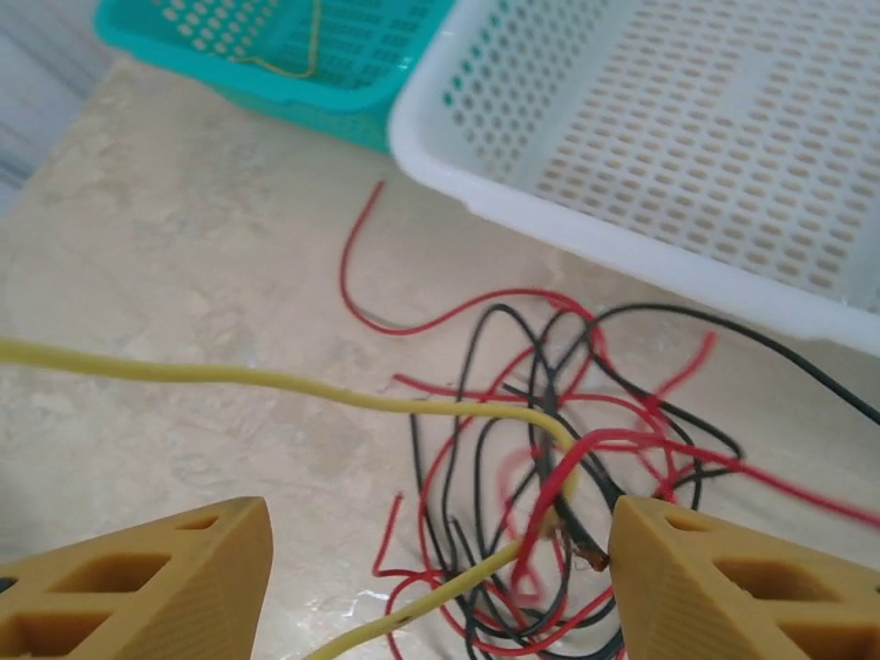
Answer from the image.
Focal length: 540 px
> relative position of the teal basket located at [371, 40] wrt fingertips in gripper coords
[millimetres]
58mm to the left; 83mm up; 416mm forward.
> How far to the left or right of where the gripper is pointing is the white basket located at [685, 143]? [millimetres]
145mm to the right.
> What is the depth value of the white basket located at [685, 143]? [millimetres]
323mm.
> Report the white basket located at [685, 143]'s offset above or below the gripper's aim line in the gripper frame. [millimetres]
25mm up.
